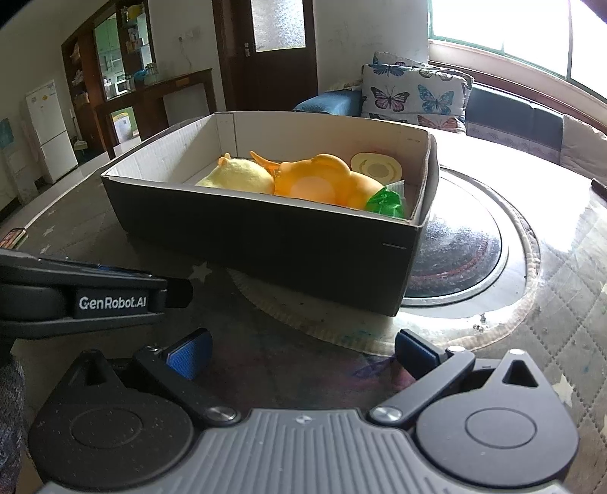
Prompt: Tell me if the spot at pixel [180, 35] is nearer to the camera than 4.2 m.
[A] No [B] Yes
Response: B

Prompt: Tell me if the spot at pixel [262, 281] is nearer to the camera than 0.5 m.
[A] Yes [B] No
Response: A

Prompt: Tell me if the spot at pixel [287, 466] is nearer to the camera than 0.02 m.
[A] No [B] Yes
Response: A

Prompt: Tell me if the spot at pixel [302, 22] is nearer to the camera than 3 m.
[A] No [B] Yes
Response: B

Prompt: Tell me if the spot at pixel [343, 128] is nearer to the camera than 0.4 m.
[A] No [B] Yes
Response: B

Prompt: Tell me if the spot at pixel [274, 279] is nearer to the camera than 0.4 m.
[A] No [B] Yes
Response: B

